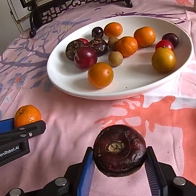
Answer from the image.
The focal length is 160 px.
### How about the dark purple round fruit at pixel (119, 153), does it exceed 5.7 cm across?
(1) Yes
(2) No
(2) No

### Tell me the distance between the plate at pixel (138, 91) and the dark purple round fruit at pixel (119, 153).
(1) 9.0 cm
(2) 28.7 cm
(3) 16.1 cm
(1) 9.0 cm

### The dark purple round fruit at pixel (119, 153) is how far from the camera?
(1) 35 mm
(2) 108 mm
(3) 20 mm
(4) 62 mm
(2) 108 mm

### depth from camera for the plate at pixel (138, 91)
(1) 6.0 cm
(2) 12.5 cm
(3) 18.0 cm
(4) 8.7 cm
(3) 18.0 cm

